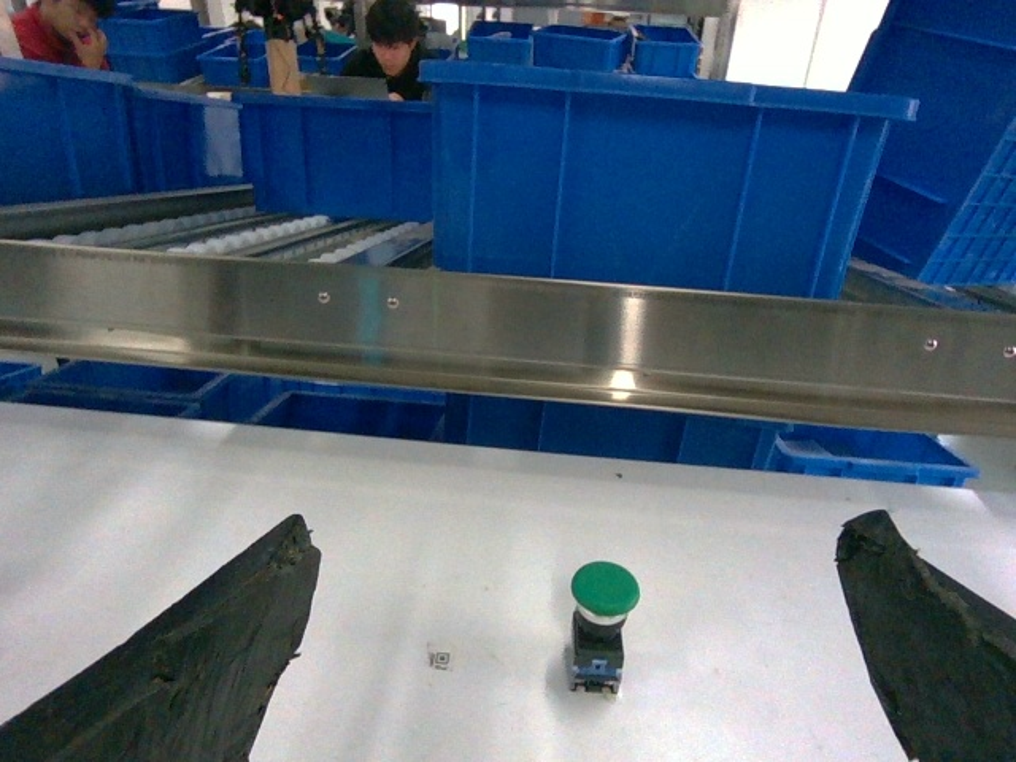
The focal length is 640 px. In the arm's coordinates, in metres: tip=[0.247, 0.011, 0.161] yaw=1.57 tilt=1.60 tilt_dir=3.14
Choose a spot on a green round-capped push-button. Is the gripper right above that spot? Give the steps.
Green round-capped push-button: pixel (602, 623)
Where the gripper would land: below the picture
Gap right in the picture: about 0.038 m
Gap up in the picture: about 0.173 m
Picture right, in the arm's axes = (cos(yaw), sin(yaw)) = (cos(1.57), sin(1.57)) = (0.001, 1.000)
Picture up, in the arm's axes = (-sin(yaw), cos(yaw)) = (-1.000, 0.001)
Move = gap right * picture right + gap up * picture up = 0.038 * (0.001, 1.000) + 0.173 * (-1.000, 0.001) = (-0.173, 0.038) m
Goal = tip + move = (0.247, 0.011) + (-0.173, 0.038) = (0.074, 0.049) m
Distance to move = sqrt((-0.173)^2 + 0.038^2) = 0.177 m
Lined up (within 0.02 m)? 0.177 >= 0.02, so no
